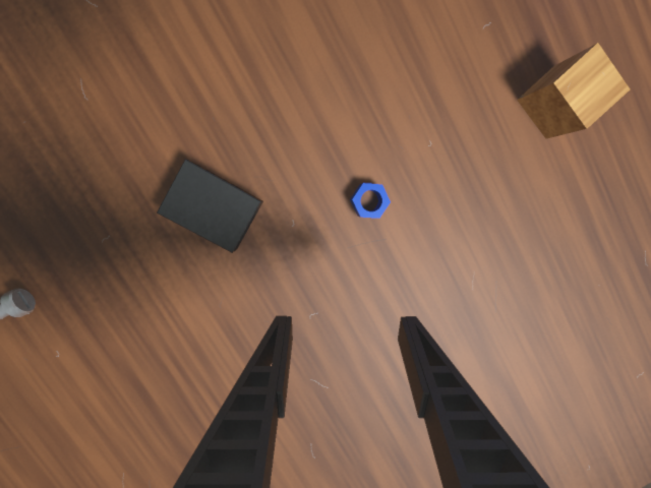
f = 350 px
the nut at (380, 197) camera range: 20.2cm
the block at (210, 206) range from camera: 18.5cm
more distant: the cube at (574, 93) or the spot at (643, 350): the spot at (643, 350)
